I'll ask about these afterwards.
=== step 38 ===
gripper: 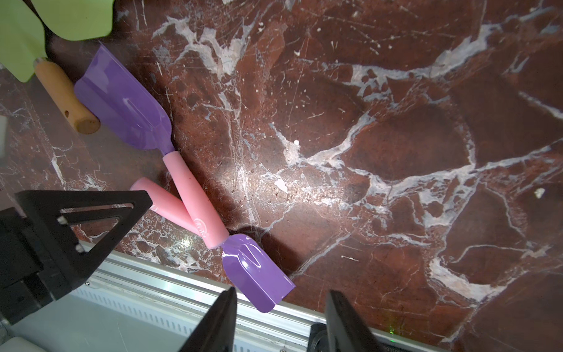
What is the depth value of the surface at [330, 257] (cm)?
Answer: About 22.2 centimeters.
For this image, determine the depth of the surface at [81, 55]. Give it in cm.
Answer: About 21.7 centimeters.
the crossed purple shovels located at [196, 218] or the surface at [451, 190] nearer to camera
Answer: The surface at [451, 190].
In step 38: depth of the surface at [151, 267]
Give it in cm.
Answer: About 30.4 centimeters.
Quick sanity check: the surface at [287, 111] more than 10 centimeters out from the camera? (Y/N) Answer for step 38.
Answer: Y.
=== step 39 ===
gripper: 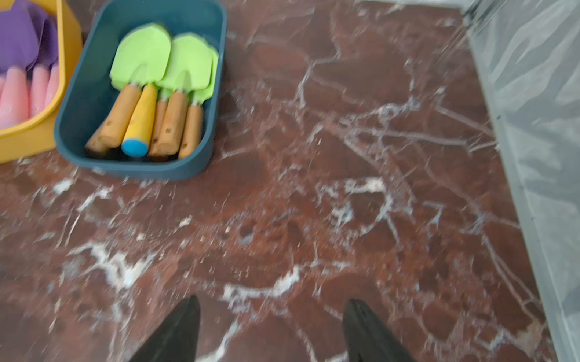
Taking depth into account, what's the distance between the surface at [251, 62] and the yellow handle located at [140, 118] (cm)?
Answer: About 18.4 centimeters.
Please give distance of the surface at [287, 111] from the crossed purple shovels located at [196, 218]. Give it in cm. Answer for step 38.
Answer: About 13.4 centimeters.
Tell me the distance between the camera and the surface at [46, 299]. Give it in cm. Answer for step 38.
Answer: About 12.9 centimeters.
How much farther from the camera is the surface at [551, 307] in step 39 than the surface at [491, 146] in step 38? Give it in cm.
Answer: 16.2 centimeters.
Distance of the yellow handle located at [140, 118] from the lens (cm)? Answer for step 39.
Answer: About 26.9 centimeters.
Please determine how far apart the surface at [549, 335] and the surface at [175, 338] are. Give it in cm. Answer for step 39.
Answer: About 39.5 centimeters.
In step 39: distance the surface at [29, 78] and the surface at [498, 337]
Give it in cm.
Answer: About 63.3 centimeters.
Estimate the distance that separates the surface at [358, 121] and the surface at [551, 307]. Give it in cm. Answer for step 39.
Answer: About 29.6 centimeters.
